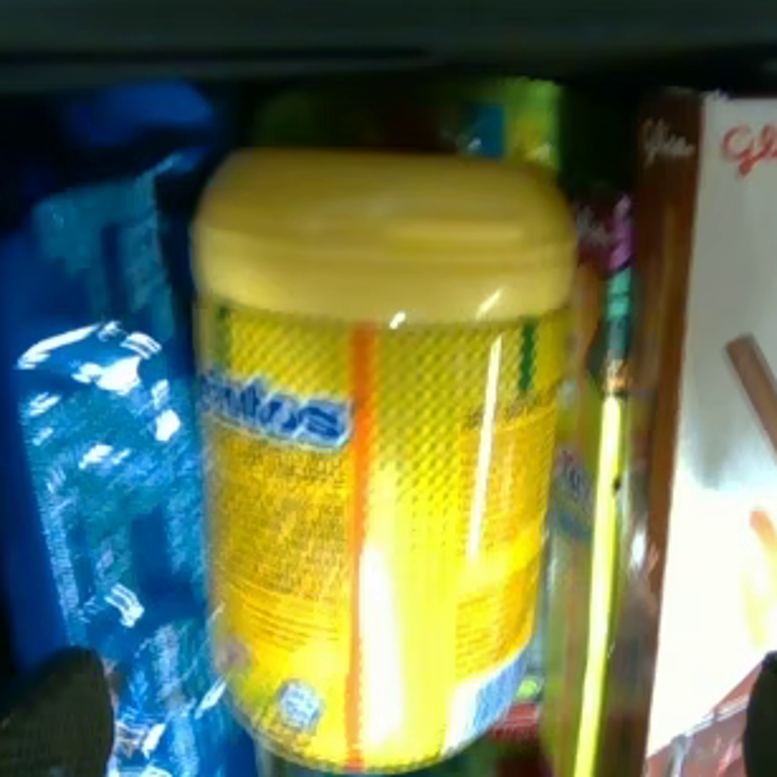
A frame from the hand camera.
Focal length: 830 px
Taking its longest dimension, the lid at [350, 236] measures about 5 cm.
Edge to edge, the lid at [350, 236] spans 2 cm.
The lid at [350, 236] and the blue pack at [64, 206] are 5 cm apart.
